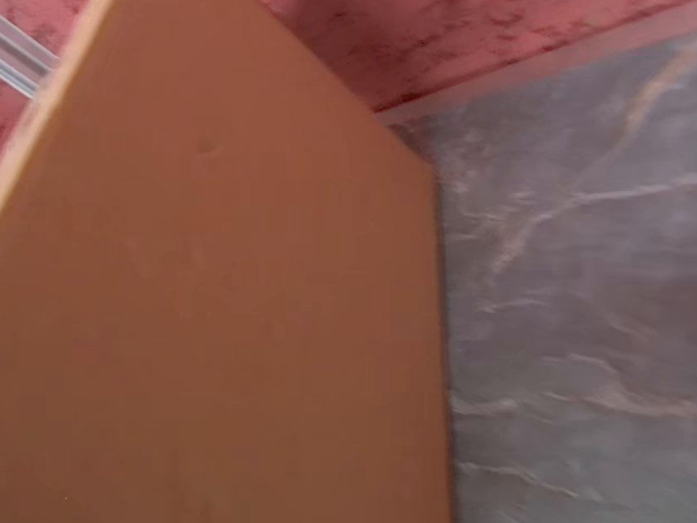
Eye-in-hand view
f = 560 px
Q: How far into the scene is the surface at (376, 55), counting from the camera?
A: 336 millimetres.
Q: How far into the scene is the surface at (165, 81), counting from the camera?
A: 165 millimetres.
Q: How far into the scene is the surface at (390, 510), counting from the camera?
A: 174 millimetres.
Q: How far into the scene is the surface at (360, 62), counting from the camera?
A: 346 millimetres.
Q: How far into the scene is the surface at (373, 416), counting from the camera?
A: 184 millimetres.
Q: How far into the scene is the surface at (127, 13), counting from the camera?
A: 163 millimetres.
